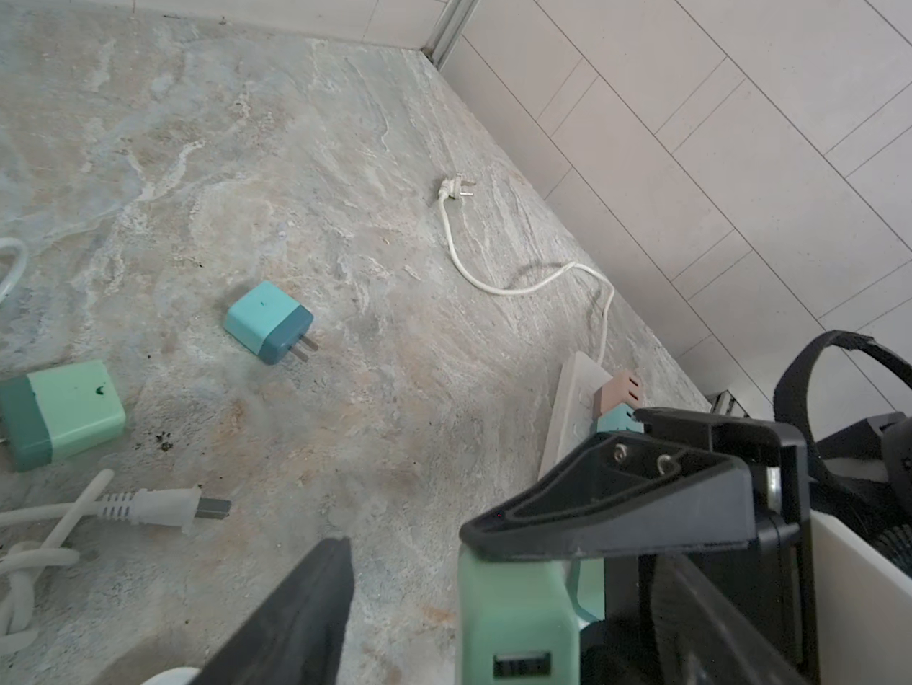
1. need width of the teal charger at pixel (269, 321)
49 mm.
2. What's the distance to the mint charger at pixel (60, 412) from the camera position?
248 mm.
3. Where along the depth axis is the teal charger at pixel (269, 321), counting from the camera?
346 mm.
